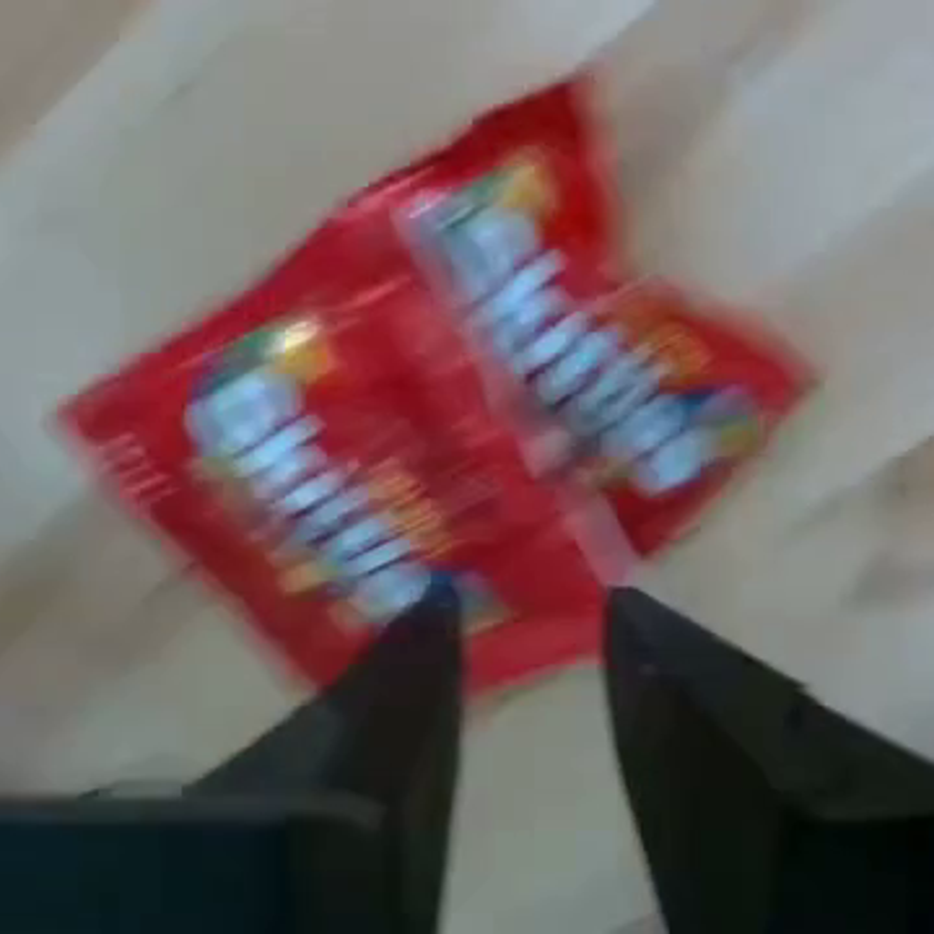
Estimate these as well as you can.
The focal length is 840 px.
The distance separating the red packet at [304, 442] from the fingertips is 4.3 centimeters.
